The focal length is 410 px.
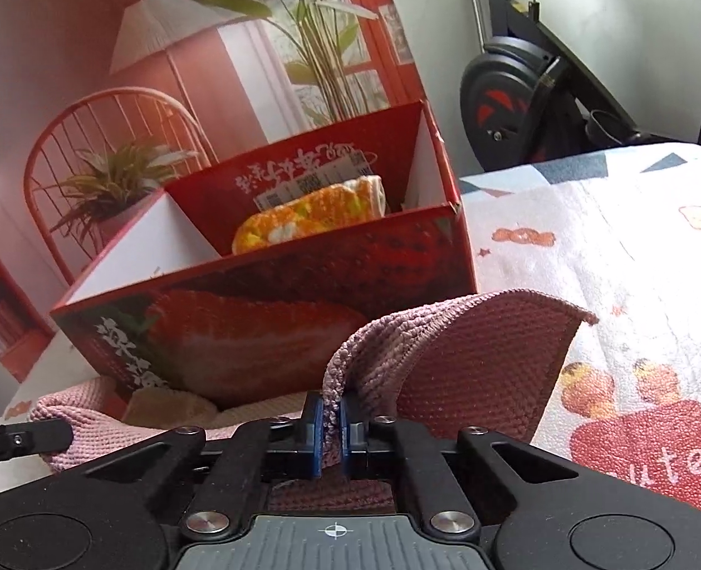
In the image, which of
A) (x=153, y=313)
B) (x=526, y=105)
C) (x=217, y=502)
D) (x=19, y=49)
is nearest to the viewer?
(x=217, y=502)

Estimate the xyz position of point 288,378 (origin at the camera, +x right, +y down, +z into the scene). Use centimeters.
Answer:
(-4.0, 6.1, 26.5)

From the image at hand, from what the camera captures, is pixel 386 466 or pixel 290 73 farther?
pixel 290 73

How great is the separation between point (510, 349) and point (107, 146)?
2.718 ft

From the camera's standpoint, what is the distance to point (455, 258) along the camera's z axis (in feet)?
0.65

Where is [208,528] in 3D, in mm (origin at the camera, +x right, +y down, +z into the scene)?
(-21, 37, 52)

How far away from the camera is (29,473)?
1.020 feet

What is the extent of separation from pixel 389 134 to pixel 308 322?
0.23m

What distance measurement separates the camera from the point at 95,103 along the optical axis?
64.3 cm

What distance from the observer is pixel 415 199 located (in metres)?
0.34

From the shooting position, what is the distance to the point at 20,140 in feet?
1.97

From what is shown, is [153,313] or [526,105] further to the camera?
[526,105]

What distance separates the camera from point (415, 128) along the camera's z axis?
0.38m

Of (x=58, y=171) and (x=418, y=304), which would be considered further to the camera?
(x=58, y=171)

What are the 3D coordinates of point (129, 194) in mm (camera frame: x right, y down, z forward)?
(-451, -191, 755)

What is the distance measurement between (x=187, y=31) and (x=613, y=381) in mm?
848

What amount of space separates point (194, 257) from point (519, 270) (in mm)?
337

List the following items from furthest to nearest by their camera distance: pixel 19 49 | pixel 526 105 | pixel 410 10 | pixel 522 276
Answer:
pixel 410 10 > pixel 526 105 > pixel 19 49 > pixel 522 276

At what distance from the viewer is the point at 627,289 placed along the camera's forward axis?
0.871 ft

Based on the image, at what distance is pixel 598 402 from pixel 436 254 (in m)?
0.14

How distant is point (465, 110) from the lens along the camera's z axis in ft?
3.83

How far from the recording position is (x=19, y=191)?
25.25 inches

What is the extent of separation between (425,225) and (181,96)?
725 millimetres
